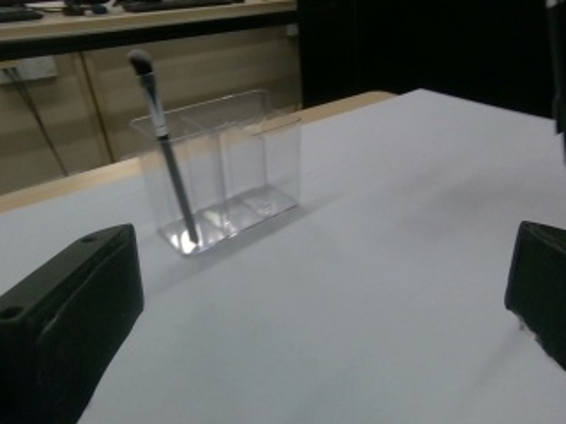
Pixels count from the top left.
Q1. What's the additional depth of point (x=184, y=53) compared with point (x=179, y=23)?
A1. Looks like 43.6 centimetres.

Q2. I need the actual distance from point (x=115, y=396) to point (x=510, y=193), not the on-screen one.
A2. Around 38.3 centimetres, point to point.

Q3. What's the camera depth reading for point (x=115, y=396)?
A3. I'd say 21.1 centimetres.

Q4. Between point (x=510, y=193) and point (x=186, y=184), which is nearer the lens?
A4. Point (x=186, y=184) sits closer.

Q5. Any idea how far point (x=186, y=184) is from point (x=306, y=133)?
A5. 28.7 centimetres or so.

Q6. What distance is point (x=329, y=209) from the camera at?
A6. It's roughly 36.8 centimetres from the lens.

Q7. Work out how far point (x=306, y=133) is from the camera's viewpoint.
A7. The camera is 53.2 centimetres from point (x=306, y=133).

